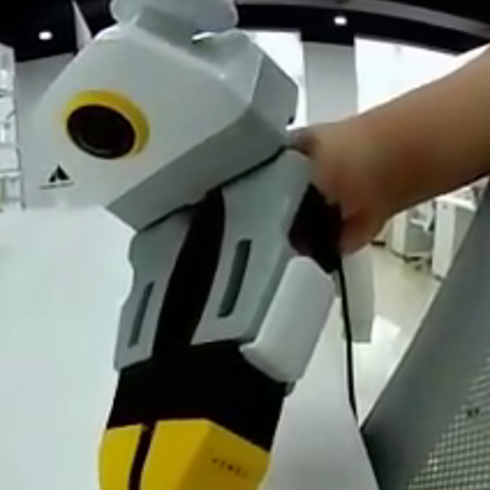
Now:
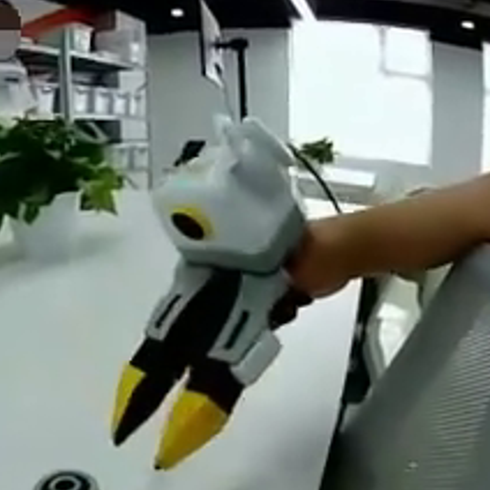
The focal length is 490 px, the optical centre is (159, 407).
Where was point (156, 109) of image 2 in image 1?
[26, 137]
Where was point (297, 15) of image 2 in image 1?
hidden
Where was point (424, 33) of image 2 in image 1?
[295, 34]
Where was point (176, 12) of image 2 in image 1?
[45, 35]
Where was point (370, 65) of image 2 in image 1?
hidden
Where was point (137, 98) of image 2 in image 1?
[6, 125]
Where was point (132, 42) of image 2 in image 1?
[1, 69]
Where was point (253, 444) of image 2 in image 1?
hidden
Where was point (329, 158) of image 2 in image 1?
hidden
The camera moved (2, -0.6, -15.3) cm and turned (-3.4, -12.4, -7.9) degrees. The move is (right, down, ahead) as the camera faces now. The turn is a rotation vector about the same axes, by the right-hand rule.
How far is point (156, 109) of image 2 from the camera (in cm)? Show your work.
In image 1: (26, 137)
Lens distortion: too large to triangulate
Depth: about 512.3 cm
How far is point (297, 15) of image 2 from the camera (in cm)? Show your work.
In image 1: hidden, so can't triangulate
Depth: about 412.0 cm
